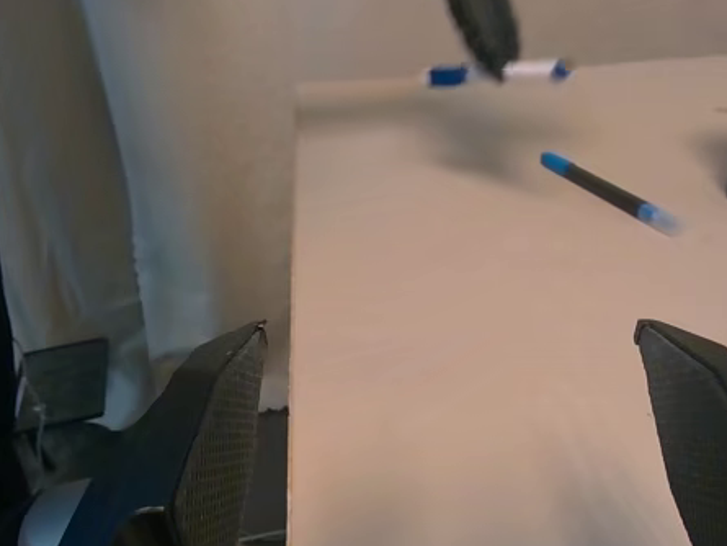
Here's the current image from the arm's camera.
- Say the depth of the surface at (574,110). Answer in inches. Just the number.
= 23.3
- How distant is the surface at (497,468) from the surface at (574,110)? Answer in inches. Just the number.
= 17.2
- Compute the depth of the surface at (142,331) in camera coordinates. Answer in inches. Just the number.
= 46.6
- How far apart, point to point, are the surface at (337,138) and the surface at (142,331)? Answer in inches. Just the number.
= 29.7
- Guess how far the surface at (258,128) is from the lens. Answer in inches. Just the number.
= 38.9
